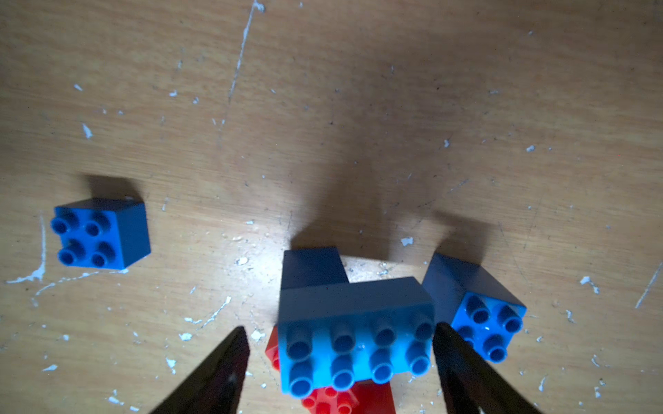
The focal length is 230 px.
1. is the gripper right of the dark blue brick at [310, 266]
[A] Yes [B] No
[A] Yes
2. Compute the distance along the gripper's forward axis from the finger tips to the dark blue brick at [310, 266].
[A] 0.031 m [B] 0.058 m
[A] 0.031 m
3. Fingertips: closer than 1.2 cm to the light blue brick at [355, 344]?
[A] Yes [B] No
[B] No
